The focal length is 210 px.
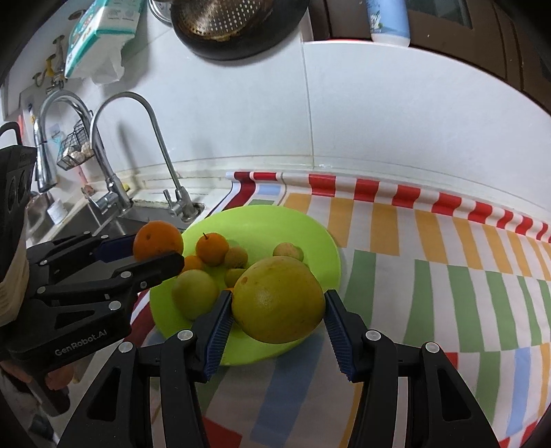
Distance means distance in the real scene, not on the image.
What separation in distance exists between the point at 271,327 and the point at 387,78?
0.313 m

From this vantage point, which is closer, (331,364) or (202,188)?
(331,364)

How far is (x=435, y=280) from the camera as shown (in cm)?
19.2

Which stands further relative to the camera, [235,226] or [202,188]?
[202,188]

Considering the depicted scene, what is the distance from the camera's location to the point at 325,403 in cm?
12.8

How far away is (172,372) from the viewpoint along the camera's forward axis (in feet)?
0.165

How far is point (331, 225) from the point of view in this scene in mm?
284

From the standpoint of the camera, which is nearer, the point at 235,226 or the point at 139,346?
the point at 139,346

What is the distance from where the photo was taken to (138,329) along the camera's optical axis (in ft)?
0.625

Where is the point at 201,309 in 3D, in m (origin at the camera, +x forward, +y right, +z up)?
(0.179, -0.071, -0.066)

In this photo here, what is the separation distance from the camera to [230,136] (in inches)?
13.61

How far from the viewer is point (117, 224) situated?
43.1 centimetres

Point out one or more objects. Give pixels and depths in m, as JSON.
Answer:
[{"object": "large yellow-green citrus fruit", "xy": [278, 300], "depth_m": 0.092}]

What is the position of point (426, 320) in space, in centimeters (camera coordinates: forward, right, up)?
(16.2, 14.7, -8.3)

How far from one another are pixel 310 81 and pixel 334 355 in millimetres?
332

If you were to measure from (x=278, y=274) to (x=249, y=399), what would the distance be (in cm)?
12.5

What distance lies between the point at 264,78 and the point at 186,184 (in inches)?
11.62

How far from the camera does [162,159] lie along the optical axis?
1.433 feet
